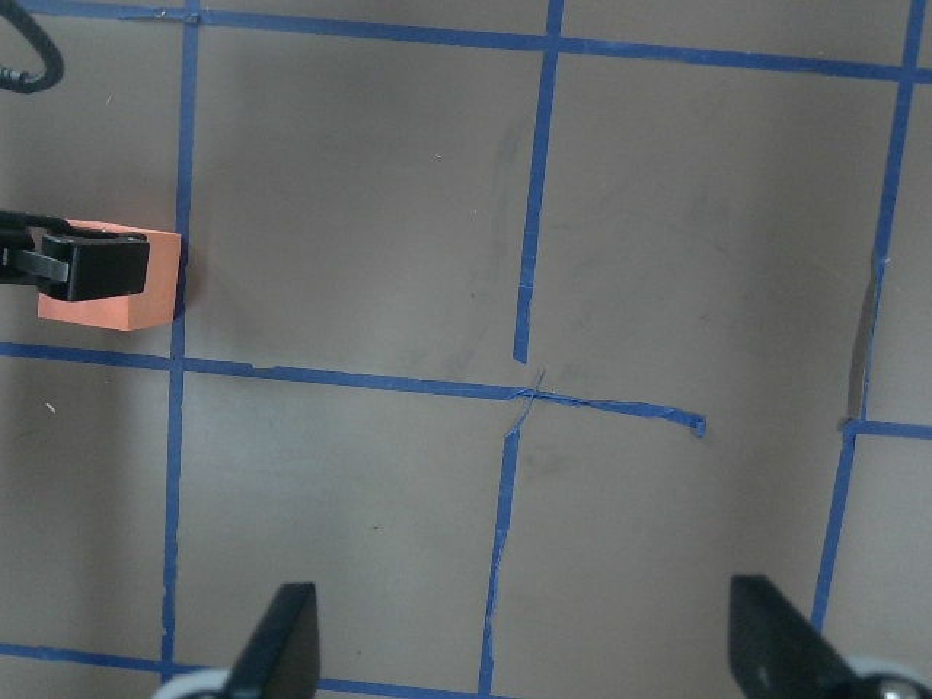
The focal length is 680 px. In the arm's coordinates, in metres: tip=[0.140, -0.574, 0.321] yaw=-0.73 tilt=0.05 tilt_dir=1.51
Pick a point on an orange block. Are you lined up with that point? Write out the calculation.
Orange block: pixel (147, 309)
Where the gripper would land: (501, 397)
Error right in the picture ≈ -0.232 m
Error up in the picture ≈ 0.067 m
Picture right, in the arm's axes = (cos(yaw), sin(yaw)) = (cos(-0.73), sin(-0.73)) = (0.745, -0.667)
Picture up, in the arm's axes = (-sin(yaw), cos(yaw)) = (0.667, 0.745)
Move = error right × picture right + error up × picture up = -0.232 × (0.745, -0.667) + 0.067 × (0.667, 0.745) = (-0.128, 0.205) m
New position = tip + move = (0.140, -0.574) + (-0.128, 0.205) = (0.012, -0.369) m
Distance to move = √((-0.128)² + 0.205²) = 0.242 m
Lined up (within 0.02 m)? 0.242 ≥ 0.02, so no
